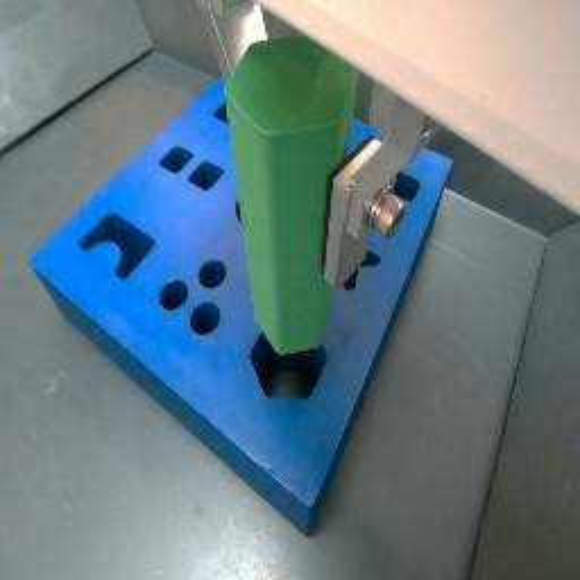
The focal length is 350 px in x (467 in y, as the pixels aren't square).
**Question:** How far from the camera would you say the upright hexagon at column 291, row 193 is? A rough figure will do. Say it as you would aloud.
**Answer:** Eleven centimetres

**Question:** Between the spot at column 286, row 266 and the spot at column 510, row 365, how much farther out is the latter? A rough figure will do. Say it as you would aloud.
**Answer:** Eleven centimetres

**Question:** How far off is the spot at column 429, row 268 from whoever took this picture? A rough figure will do. Say it as you would aloud.
**Answer:** Twenty-nine centimetres

**Question:** The upright hexagon at column 291, row 193 and the spot at column 451, row 343: distance? A rough figure will do. Say it as you would aloud.
**Answer:** Twenty centimetres

